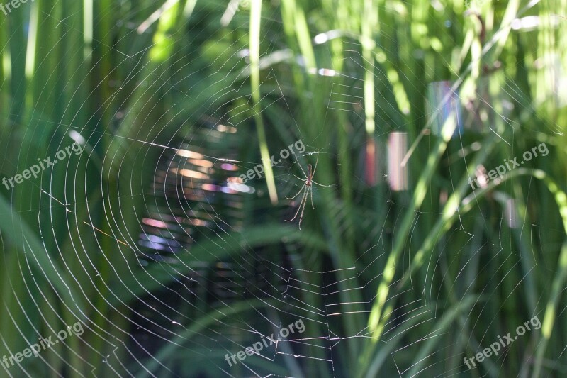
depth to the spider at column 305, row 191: 21.7 centimeters
